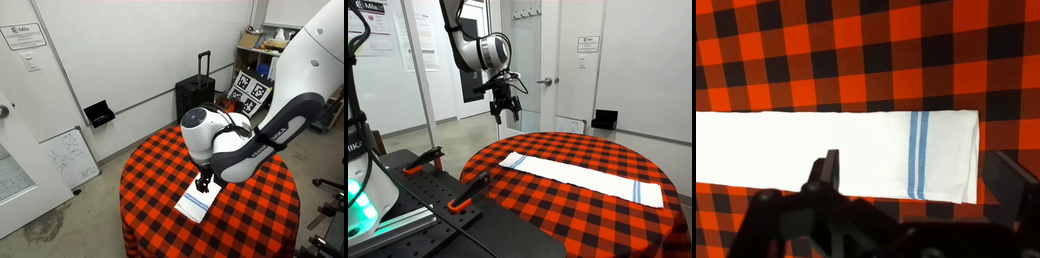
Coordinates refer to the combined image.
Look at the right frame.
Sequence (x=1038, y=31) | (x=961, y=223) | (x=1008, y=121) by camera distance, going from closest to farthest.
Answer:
1. (x=961, y=223)
2. (x=1038, y=31)
3. (x=1008, y=121)

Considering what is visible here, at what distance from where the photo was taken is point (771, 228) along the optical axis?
0.295 ft

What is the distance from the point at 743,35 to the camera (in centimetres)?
41.2

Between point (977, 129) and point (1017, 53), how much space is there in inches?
4.17

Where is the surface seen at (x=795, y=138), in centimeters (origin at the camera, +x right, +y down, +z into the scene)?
(-12.0, 1.6, 43.4)

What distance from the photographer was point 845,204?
0.097m

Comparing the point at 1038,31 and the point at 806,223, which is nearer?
the point at 806,223

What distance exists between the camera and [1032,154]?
0.361 m

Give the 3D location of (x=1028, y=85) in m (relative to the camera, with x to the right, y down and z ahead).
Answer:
(0.204, -0.055, 0.341)

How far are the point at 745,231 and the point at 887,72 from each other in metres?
0.319

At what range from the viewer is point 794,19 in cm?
38.8

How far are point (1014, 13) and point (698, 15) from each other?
467 mm

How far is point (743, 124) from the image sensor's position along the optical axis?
45.0 centimetres

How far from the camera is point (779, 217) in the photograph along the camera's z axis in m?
0.096

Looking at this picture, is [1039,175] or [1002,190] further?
[1039,175]

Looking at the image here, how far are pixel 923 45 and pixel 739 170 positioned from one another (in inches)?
15.11

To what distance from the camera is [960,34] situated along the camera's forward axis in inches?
13.53
